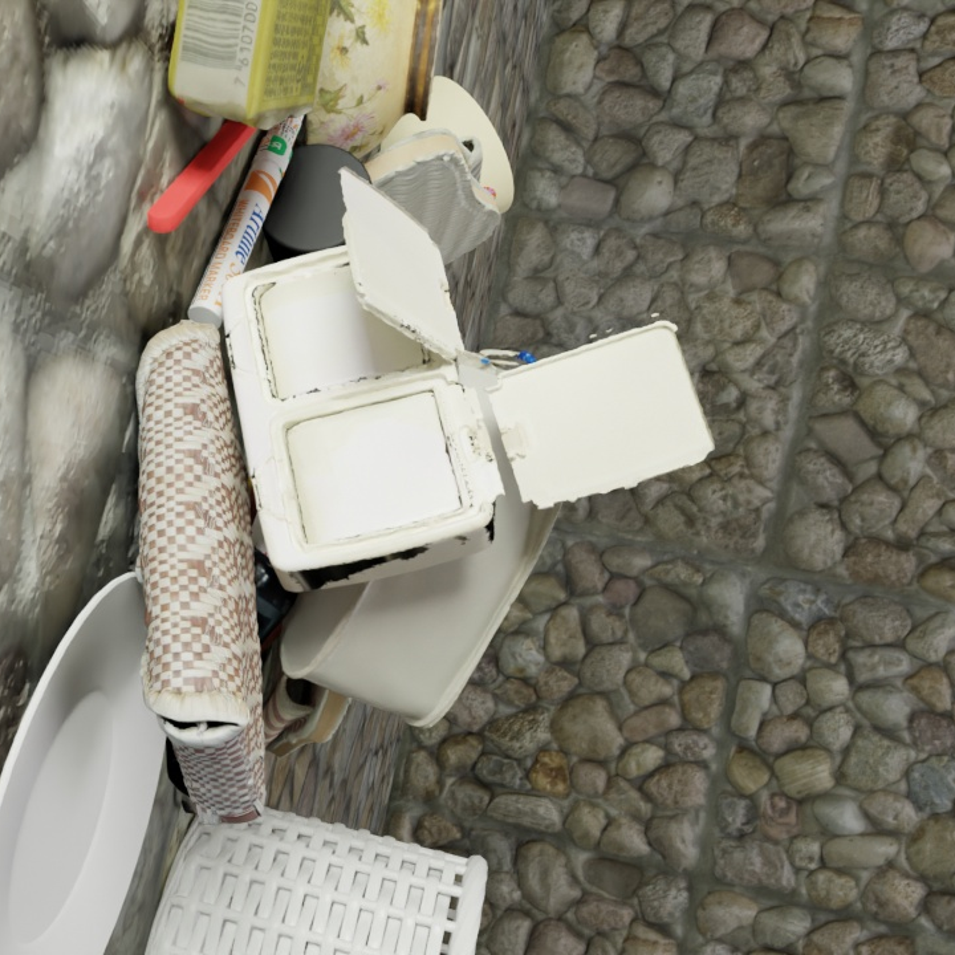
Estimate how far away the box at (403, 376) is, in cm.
47.9
